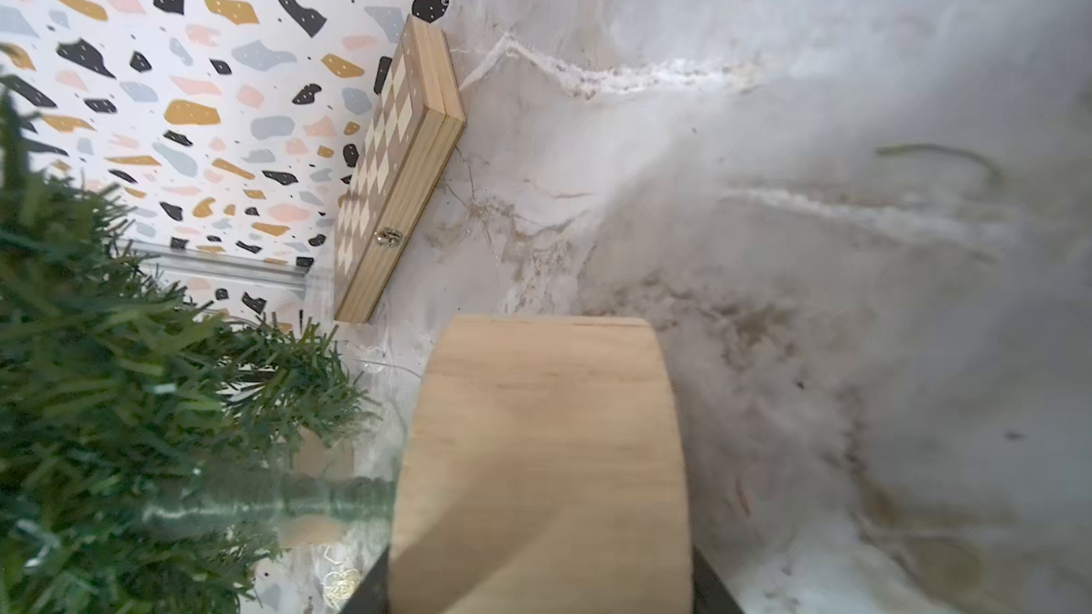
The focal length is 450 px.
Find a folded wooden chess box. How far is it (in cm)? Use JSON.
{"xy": [399, 171], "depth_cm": 33.1}
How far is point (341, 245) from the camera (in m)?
0.457
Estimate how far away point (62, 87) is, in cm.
48.0
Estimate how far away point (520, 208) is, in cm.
24.3
